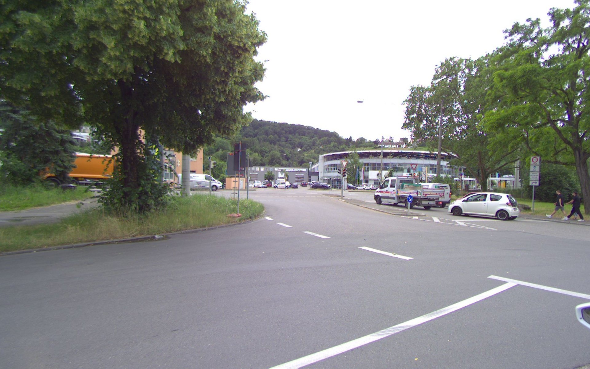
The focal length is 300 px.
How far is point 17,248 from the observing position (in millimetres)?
6901

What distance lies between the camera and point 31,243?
23.6ft

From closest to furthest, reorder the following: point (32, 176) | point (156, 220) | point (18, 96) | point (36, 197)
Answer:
point (156, 220), point (18, 96), point (36, 197), point (32, 176)

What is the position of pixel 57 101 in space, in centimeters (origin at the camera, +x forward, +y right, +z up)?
(1148, -908, 310)

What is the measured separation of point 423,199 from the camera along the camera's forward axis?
70.7 ft

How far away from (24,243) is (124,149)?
13.8 ft

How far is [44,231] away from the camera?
27.7 feet

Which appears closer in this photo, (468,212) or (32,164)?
(468,212)

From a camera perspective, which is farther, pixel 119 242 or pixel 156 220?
pixel 156 220

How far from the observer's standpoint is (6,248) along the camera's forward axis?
6.87 m

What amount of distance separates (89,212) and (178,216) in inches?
107

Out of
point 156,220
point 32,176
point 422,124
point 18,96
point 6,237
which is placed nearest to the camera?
point 6,237

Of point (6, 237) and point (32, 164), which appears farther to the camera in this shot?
point (32, 164)

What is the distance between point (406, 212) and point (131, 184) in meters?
13.4

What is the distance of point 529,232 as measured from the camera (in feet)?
34.2

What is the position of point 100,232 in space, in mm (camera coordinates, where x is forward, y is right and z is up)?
(8283, -5388, -1197)

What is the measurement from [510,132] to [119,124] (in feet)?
90.3

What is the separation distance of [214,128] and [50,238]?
6372 mm

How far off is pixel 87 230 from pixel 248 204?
977cm

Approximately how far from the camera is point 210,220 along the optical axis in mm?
11528

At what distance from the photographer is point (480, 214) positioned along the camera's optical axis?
1712 centimetres

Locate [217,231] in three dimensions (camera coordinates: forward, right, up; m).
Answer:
(9.93, -2.62, -1.39)

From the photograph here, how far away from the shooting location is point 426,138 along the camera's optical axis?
131 ft
